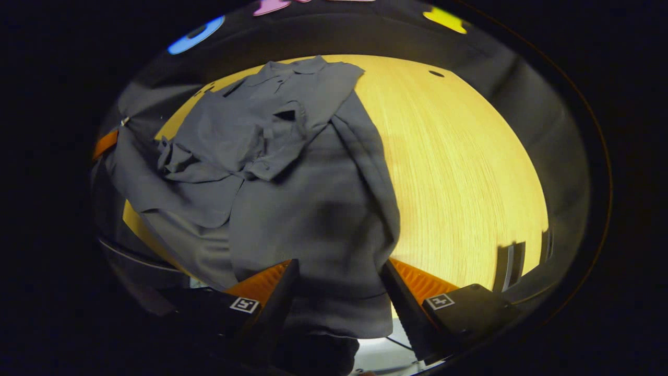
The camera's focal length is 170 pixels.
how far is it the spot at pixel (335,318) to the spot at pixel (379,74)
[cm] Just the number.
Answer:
48.8
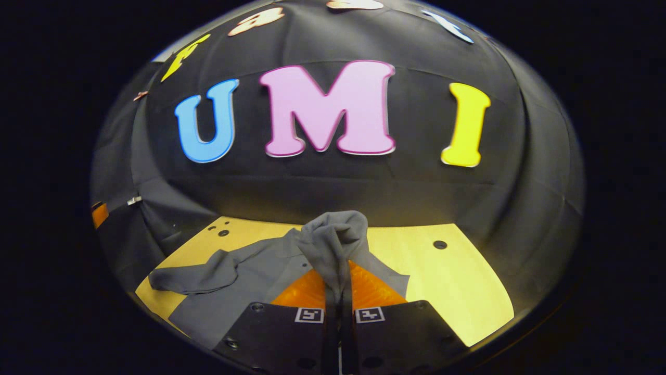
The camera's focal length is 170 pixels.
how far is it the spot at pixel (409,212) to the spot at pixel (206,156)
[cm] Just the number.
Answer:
73.4
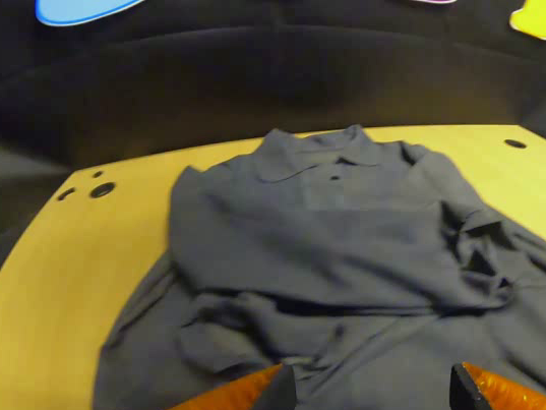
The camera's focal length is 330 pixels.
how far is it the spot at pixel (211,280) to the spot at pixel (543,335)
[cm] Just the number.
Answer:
27.1
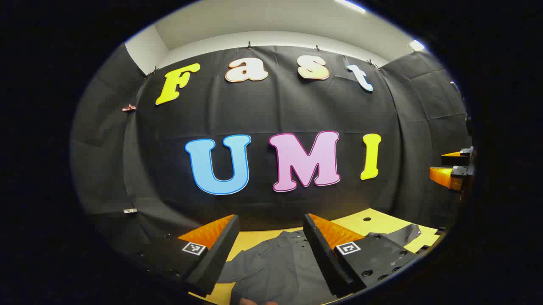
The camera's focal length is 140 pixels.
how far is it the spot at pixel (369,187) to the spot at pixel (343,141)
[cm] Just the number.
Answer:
39.8
